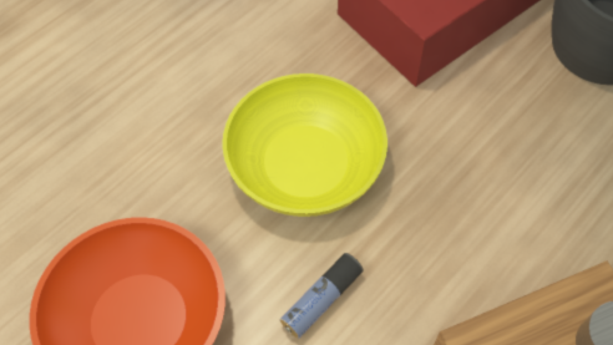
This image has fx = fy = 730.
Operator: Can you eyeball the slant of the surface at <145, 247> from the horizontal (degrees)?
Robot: 45 deg
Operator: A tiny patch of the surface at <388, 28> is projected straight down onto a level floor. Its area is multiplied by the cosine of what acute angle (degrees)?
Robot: 90 deg
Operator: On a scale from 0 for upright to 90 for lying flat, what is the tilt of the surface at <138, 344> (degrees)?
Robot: 90 deg
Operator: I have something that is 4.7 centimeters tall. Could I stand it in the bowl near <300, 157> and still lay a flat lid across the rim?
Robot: nope
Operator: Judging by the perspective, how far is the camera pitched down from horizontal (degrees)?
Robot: 60 deg
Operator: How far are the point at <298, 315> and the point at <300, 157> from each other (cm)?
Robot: 10.0 centimeters
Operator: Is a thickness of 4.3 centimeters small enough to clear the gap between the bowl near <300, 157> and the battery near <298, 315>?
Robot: nope
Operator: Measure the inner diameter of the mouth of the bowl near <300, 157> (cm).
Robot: 8.7 centimeters
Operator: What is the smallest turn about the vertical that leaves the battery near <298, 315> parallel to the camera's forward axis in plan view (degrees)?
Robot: 45 deg
